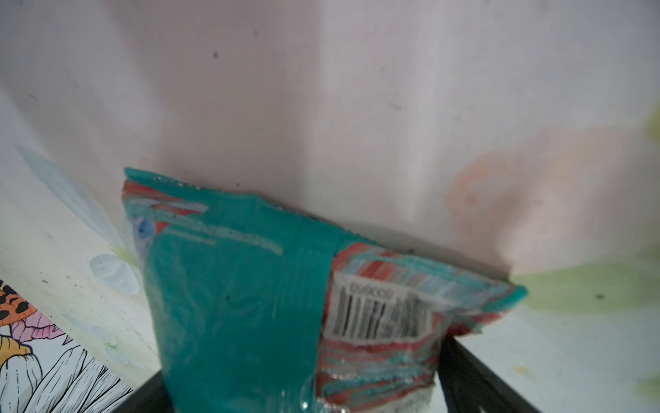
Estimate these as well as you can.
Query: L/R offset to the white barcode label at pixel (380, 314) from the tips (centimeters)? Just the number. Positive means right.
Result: 1.8
